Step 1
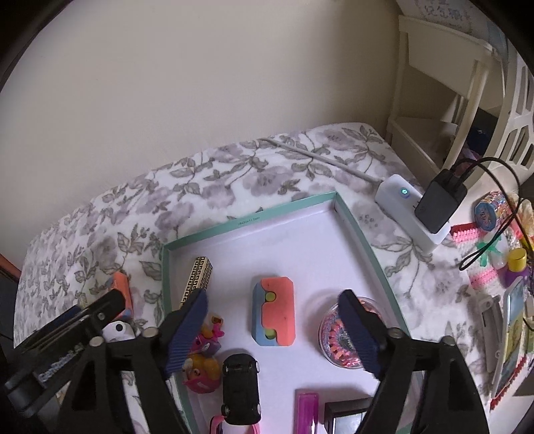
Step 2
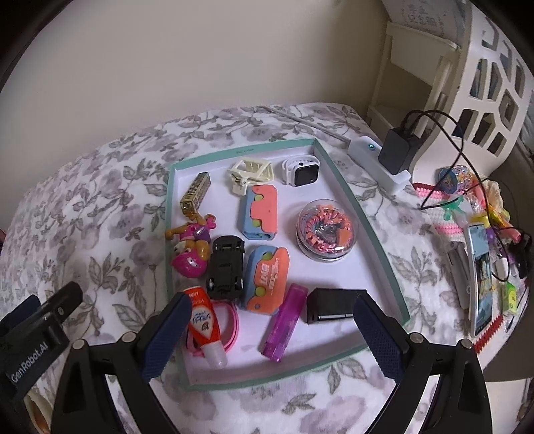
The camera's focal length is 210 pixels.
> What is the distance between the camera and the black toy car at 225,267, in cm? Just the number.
19.0
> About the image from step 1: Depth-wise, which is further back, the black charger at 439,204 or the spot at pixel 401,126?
spot at pixel 401,126
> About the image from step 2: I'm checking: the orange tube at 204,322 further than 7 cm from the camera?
yep
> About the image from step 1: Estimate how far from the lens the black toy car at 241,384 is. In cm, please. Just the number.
14.6
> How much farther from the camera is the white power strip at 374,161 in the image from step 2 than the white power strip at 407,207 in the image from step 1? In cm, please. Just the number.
6.1
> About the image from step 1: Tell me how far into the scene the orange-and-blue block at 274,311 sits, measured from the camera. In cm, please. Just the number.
18.5
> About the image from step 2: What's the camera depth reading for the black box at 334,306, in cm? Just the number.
16.1
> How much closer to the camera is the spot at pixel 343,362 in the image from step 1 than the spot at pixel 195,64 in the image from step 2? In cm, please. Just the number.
16.6
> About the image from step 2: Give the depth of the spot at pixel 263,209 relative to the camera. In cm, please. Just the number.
23.4
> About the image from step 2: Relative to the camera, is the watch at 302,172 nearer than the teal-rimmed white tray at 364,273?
nope
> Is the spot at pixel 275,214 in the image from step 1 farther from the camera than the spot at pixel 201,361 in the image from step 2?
yep
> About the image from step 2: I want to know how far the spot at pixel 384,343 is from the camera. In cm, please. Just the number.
6.9
